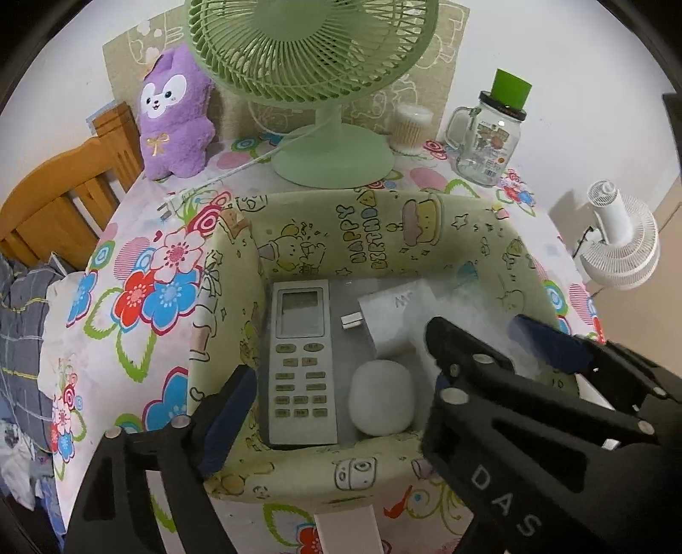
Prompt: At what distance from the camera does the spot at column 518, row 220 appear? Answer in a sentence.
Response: The distance from the camera to the spot at column 518, row 220 is 0.309 metres.

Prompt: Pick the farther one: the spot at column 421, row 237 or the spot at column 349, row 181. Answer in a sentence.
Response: In terms of distance to the camera, between the spot at column 421, row 237 and the spot at column 349, row 181 the larger belongs to the spot at column 349, row 181.

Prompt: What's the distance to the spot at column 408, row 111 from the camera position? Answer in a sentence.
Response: The spot at column 408, row 111 lies at roughly 0.305 metres from the camera.

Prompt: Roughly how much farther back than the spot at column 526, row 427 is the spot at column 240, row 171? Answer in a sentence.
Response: Compared with the spot at column 526, row 427, the spot at column 240, row 171 is farther from the lens by 0.276 metres.

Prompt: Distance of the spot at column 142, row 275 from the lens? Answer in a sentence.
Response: The spot at column 142, row 275 is at a depth of 0.228 metres.

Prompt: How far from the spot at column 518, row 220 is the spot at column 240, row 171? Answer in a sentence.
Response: Between the spot at column 240, row 171 and the spot at column 518, row 220, the distance is 0.408 metres.

